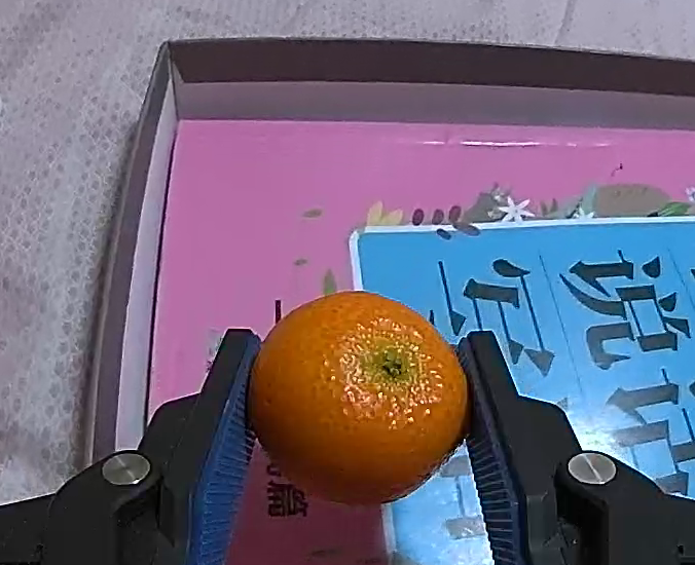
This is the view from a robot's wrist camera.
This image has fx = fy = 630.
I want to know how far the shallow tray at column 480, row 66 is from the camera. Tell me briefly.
It's about 8.5 inches away.
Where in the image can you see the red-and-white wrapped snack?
There isn't a red-and-white wrapped snack in this view.
